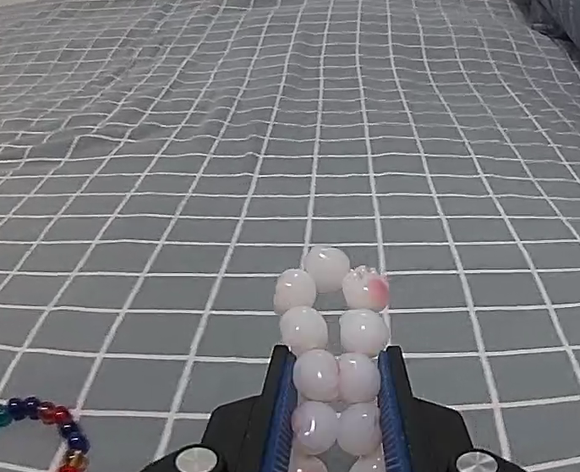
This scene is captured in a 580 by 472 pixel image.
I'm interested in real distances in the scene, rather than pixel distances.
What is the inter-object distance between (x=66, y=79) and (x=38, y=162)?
274mm

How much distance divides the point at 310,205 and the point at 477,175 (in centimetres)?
15.8

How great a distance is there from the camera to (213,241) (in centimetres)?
35.5

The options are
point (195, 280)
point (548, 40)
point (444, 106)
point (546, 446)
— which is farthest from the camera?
point (548, 40)

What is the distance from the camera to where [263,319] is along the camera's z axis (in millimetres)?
284

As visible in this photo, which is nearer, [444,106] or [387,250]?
[387,250]

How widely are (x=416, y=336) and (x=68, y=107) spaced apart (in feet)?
1.741

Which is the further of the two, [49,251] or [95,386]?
[49,251]

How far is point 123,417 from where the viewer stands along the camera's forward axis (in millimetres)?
225

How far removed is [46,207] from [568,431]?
0.401 metres

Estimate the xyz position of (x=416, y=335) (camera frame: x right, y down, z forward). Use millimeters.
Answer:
(67, 53, 267)

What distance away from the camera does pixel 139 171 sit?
0.456 m

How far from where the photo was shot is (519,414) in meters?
0.215

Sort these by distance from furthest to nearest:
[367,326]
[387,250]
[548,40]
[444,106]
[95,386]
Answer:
1. [548,40]
2. [444,106]
3. [387,250]
4. [95,386]
5. [367,326]

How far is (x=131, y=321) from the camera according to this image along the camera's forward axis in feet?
0.930

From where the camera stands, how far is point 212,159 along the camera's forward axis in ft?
1.554

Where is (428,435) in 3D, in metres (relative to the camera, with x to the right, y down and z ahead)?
(0.023, 0.034, 0.081)

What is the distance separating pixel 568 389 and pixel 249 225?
9.45 inches

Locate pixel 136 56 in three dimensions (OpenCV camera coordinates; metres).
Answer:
(-0.242, -0.276, 0.752)

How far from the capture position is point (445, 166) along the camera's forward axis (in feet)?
1.490

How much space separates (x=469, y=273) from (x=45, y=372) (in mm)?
257

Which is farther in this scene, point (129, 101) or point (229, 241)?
point (129, 101)

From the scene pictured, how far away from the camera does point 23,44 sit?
809mm
